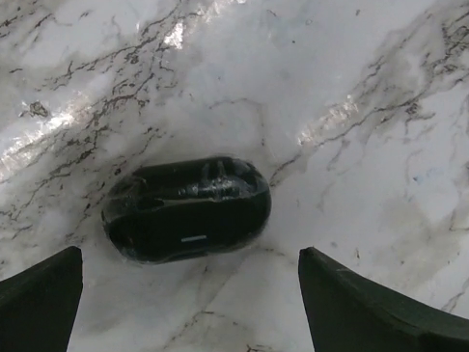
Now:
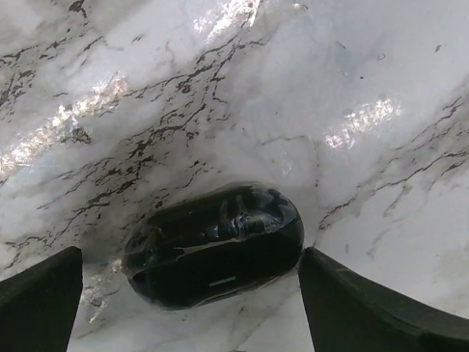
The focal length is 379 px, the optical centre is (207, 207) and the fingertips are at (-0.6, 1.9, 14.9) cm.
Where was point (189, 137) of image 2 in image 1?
[141, 105]
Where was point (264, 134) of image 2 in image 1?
[210, 98]
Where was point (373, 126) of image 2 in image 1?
[309, 87]
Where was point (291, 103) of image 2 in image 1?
[232, 68]
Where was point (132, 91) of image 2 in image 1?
[84, 64]
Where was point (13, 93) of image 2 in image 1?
out of view
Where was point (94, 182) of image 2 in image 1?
[54, 154]
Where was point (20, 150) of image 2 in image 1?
out of view
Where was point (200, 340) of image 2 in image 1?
[168, 304]
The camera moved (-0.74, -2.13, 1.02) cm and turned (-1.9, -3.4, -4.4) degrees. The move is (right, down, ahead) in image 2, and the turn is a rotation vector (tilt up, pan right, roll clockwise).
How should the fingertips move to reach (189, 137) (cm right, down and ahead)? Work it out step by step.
Match in image 1: (141, 105)
Lens distortion: small
Corrected for the turn = (141, 105) rotated by (1.9, 3.4, 4.4) degrees = (172, 88)
Shift in y = 88 - 137 = -49 px
Pixels from centre = 88 - 207 = -119 px
Depth = (focal length * move down - pixels from centre * move ahead) / shift = (379 * (-2.13) - (-119) * 1.02) / (-49) = (-807.27 - (-121.38)) / (-49) = -685.89 / (-49) = 14.0 cm
Right of the camera = (x - centre x) * depth / focal length = (189 - 207) * 14.0 / 379 = -0.7 cm
Down from the camera = (y - centre y) * depth / focal length = (137 - 207) * 14.0 / 379 = -2.6 cm
Offset = (right, down, depth) - fingertips = (-0.7, -2.6, 14.0) - (-0.6, 1.9, 14.9) = (-0.1, -4.5, -0.9) cm
Between the fingers? no
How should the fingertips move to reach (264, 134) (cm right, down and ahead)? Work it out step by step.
Match in image 1: (210, 98)
Lens distortion: small
Corrected for the turn = (210, 98) rotated by (1.9, 3.4, 4.4) degrees = (242, 85)
Shift in y = 85 - 134 = -49 px
Pixels from centre = 85 - 207 = -122 px
Depth = (focal length * move down - pixels from centre * move ahead) / shift = (379 * (-2.13) - (-122) * 1.02) / (-49) = (-807.27 - (-124.44)) / (-49) = -682.83 / (-49) = 13.9 cm
Right of the camera = (x - centre x) * depth / focal length = (264 - 207) * 13.9 / 379 = 2.1 cm
Down from the camera = (y - centre y) * depth / focal length = (134 - 207) * 13.9 / 379 = -2.7 cm
Offset = (right, down, depth) - fingertips = (2.1, -2.7, 13.9) - (-0.6, 1.9, 14.9) = (2.7, -4.6, -1.0) cm
Between the fingers? no
